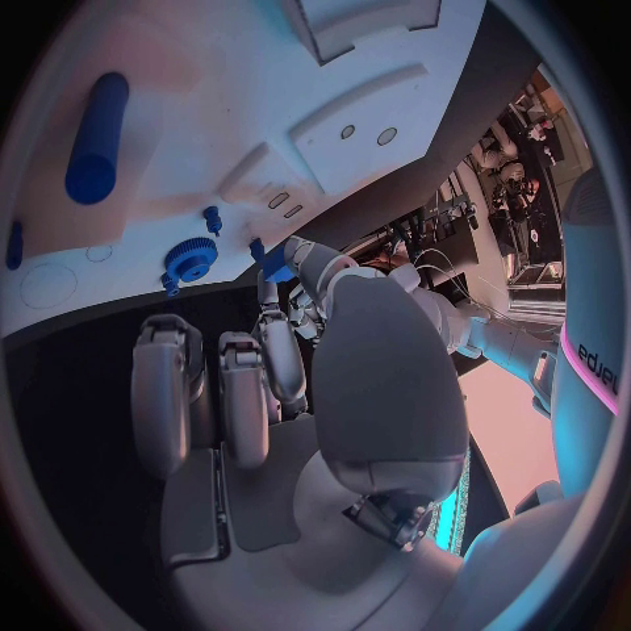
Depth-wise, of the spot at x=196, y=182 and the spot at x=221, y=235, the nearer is the spot at x=196, y=182.
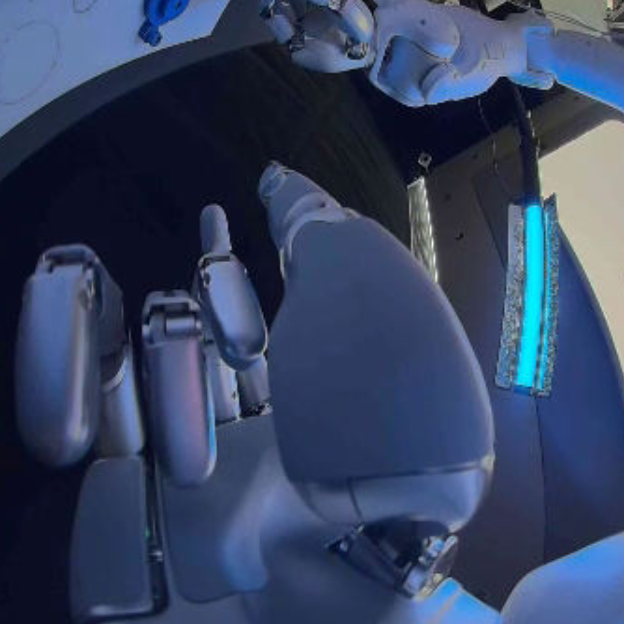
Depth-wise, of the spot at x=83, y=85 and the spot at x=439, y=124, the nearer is the spot at x=83, y=85.
